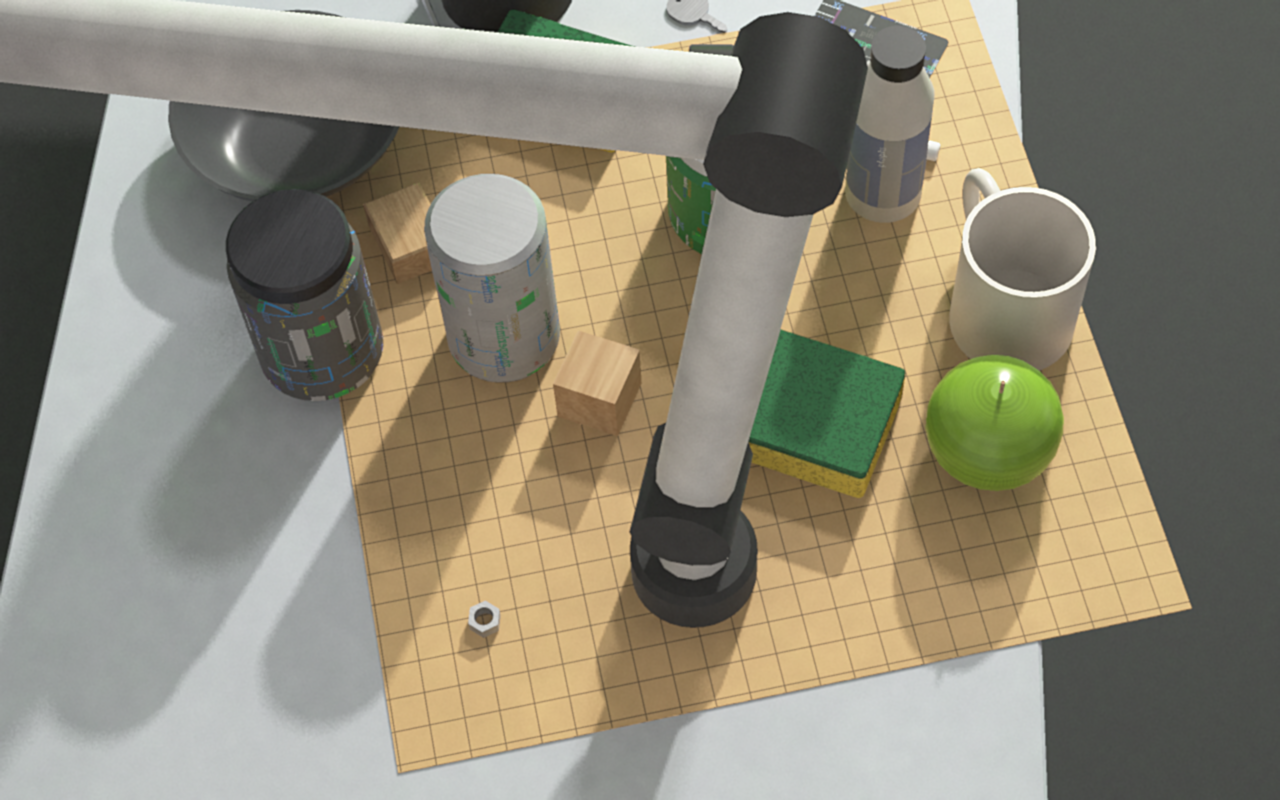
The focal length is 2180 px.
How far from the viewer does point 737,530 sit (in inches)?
46.27

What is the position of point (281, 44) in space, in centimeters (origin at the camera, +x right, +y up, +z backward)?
(-14.0, 13.9, -85.2)

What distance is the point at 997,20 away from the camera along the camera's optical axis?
1388 millimetres

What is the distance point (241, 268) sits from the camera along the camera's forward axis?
117.0 cm

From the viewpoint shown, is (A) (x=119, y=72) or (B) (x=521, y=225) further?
(B) (x=521, y=225)

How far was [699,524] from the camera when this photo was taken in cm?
108.3

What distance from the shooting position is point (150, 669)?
3.892 ft

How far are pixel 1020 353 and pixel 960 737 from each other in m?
0.227

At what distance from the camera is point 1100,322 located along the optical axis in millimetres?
2222

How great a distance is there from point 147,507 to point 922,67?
500 millimetres

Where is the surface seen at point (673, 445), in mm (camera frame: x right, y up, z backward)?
(16, -22, -1048)

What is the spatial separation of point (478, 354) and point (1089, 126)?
127.4 cm

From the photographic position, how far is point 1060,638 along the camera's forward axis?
205.1 centimetres

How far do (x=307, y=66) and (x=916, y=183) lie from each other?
1.736 ft

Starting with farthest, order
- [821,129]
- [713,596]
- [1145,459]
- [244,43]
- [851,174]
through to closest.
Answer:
[1145,459] → [851,174] → [713,596] → [244,43] → [821,129]

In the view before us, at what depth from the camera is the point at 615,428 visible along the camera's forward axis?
1.239 m

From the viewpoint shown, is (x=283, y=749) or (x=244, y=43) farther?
(x=283, y=749)

